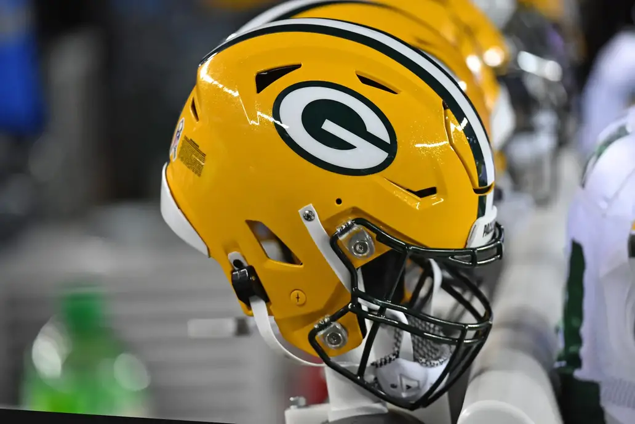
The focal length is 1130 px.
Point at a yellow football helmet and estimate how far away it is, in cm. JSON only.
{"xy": [339, 197], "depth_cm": 95.2}
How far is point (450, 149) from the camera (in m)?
0.953
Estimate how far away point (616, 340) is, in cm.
102.4
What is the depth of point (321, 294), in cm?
98.5
